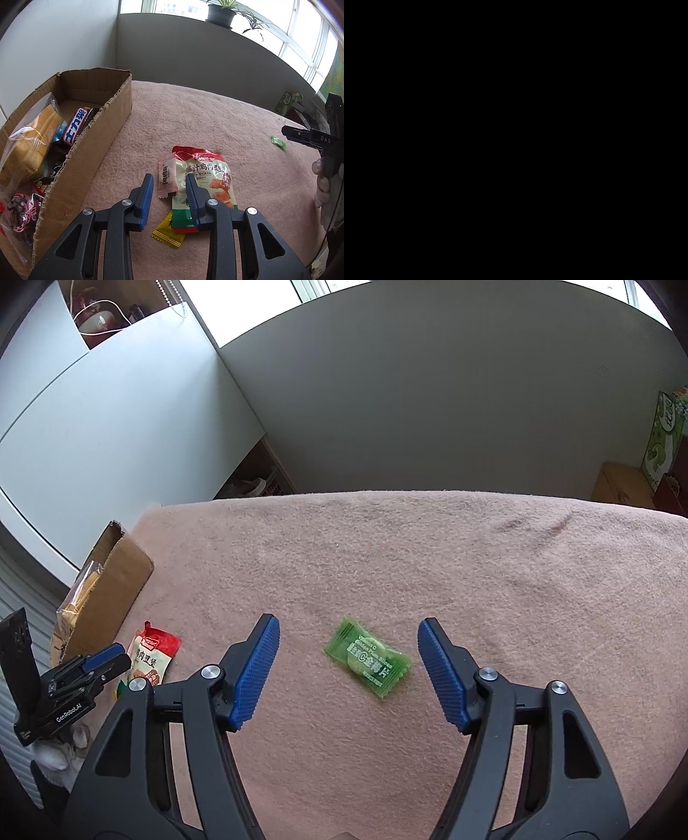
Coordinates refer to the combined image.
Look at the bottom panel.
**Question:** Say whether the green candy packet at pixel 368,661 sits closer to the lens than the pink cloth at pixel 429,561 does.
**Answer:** yes

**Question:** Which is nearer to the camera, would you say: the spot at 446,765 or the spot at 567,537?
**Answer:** spot at 446,765

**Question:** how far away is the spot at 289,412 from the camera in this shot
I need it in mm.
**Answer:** 650

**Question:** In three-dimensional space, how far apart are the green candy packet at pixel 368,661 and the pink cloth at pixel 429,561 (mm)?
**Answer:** 71

